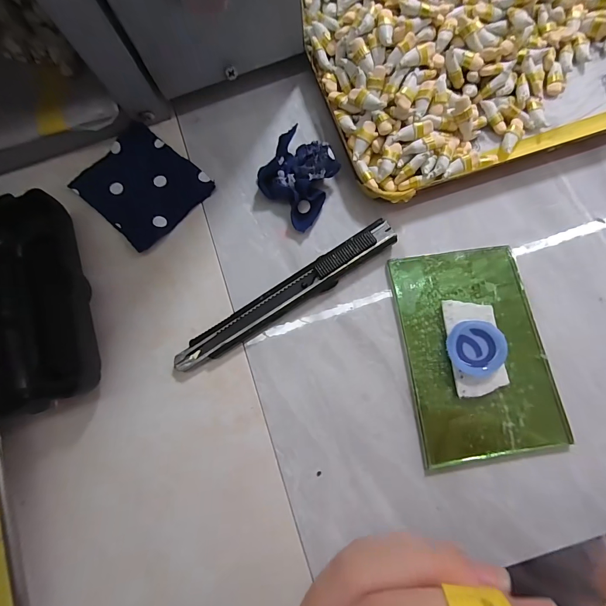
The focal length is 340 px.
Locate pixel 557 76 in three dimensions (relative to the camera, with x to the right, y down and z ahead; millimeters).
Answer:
(145, -129, 193)

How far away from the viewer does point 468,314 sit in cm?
17.2

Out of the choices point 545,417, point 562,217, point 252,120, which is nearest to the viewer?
point 545,417

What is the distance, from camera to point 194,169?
0.20 m

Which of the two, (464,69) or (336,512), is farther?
(464,69)

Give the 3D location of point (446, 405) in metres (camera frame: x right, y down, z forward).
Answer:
(0.071, 0.050, 0.167)

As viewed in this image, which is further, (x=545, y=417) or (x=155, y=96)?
(x=155, y=96)

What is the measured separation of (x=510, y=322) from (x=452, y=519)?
0.328 feet

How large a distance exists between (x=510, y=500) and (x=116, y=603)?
0.20 meters

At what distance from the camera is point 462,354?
16.8cm

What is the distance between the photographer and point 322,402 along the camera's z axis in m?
0.18

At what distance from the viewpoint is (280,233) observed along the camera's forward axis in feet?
0.64

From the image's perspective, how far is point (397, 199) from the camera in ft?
0.59

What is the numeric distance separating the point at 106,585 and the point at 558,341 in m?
0.26

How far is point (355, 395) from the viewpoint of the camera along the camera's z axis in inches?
6.93

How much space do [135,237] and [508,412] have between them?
218mm

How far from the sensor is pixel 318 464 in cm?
17.2

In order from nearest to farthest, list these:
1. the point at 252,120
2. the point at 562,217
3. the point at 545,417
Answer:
1. the point at 545,417
2. the point at 562,217
3. the point at 252,120

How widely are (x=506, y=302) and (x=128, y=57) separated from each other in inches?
8.99

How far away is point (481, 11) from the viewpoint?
18.7 centimetres

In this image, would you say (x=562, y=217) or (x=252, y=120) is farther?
(x=252, y=120)

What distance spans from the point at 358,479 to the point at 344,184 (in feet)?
0.53

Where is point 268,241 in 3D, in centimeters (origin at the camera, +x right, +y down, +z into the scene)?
(-2.0, -3.5, 19.4)
